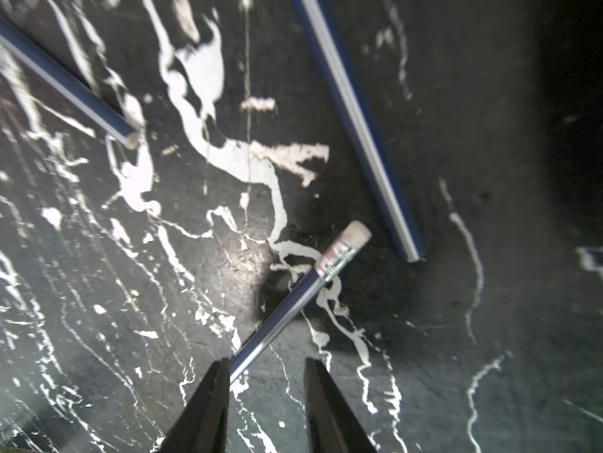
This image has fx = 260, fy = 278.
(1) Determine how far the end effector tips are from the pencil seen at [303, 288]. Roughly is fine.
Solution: 3 cm.
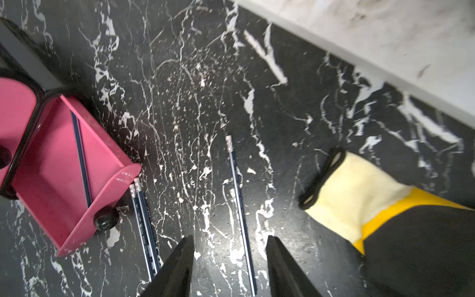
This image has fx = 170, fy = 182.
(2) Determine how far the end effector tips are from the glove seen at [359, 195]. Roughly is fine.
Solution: 15 cm.
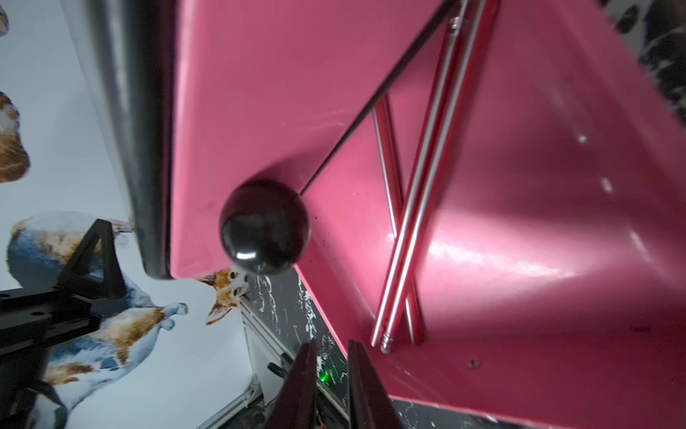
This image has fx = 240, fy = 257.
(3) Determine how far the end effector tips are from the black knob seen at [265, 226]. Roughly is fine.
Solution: 6 cm.
